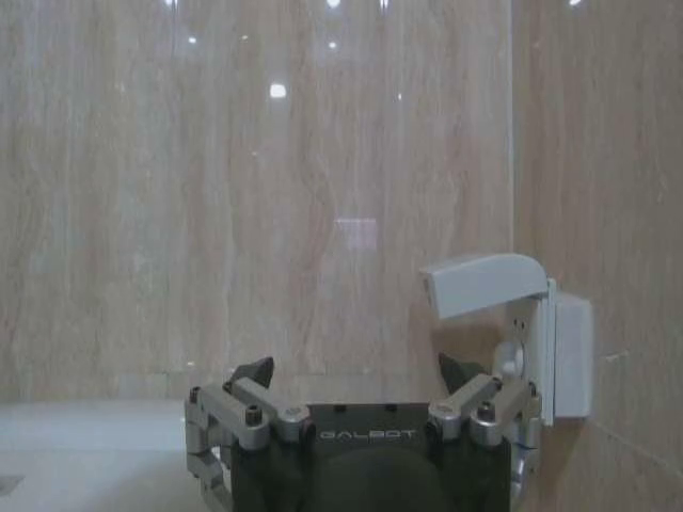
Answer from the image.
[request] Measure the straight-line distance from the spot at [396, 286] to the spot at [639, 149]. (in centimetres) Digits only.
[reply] 26.1
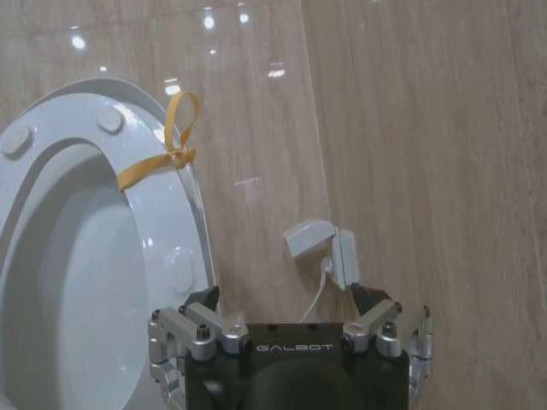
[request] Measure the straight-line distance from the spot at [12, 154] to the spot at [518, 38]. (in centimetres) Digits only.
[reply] 60.6
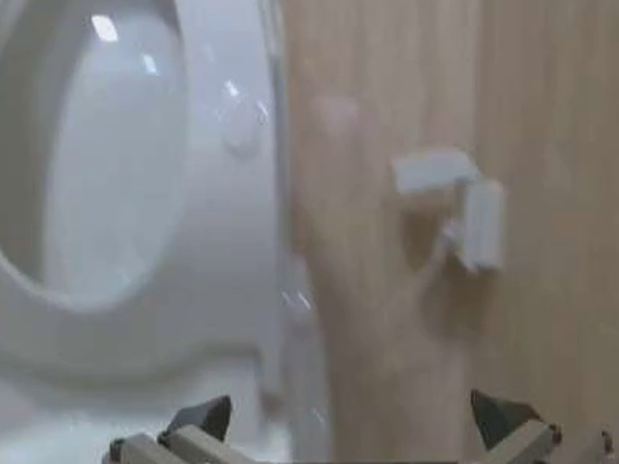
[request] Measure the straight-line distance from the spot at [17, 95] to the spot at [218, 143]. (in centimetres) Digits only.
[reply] 22.8
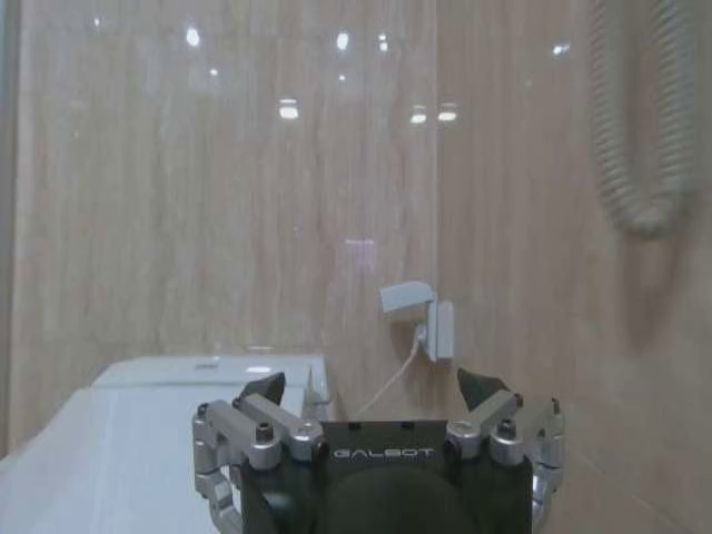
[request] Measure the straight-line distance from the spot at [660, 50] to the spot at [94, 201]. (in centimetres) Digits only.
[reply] 100.8
